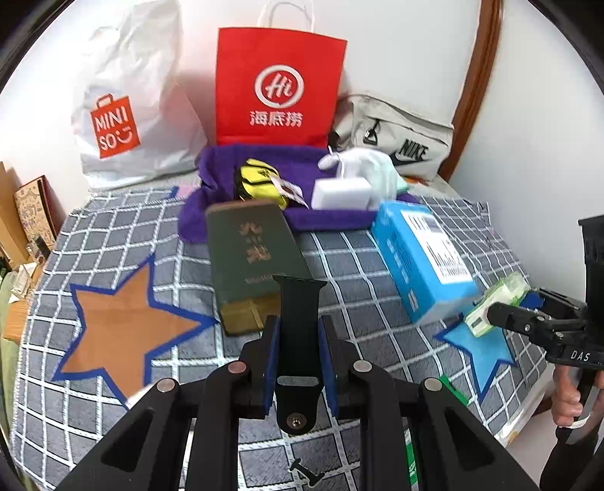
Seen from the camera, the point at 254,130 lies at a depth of 0.394 meters.
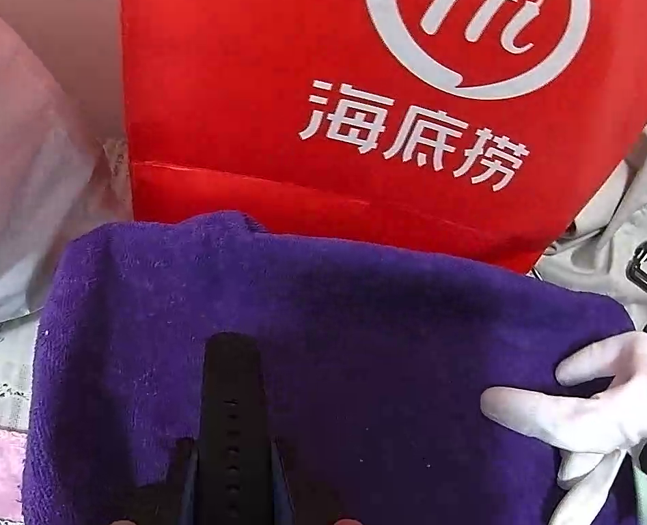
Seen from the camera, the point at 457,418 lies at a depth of 0.181 meters.
